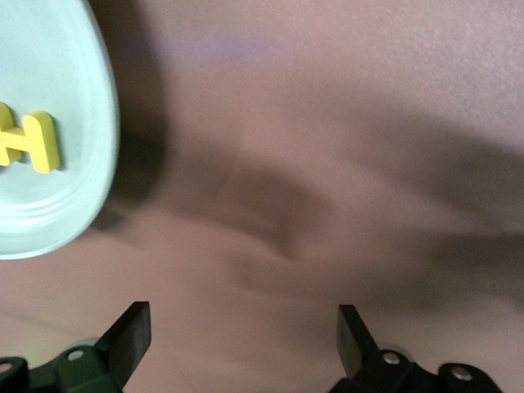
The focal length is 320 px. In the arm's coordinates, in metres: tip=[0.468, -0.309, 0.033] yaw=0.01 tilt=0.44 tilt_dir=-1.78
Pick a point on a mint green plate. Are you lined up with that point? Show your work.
Mint green plate: at (55, 67)
Going straight down, the gripper lands at: (254, 267)
Error right in the image ≈ -0.087 m
Error up in the image ≈ 0.119 m
Image right, in the arm's axes = (cos(yaw), sin(yaw)) = (cos(0.01), sin(0.01)) = (1.000, 0.010)
Image up, in the arm's axes = (-sin(yaw), cos(yaw)) = (-0.010, 1.000)
Move = error right * image right + error up * image up = -0.087 * (1.000, 0.010) + 0.119 * (-0.010, 1.000) = (-0.088, 0.118) m
New position = tip + move = (0.468, -0.309) + (-0.088, 0.118) = (0.380, -0.191) m
Length of the move = sqrt((-0.088)^2 + 0.118^2) = 0.147 m
Lined up (within 0.02 m)? 0.147 >= 0.02, so no
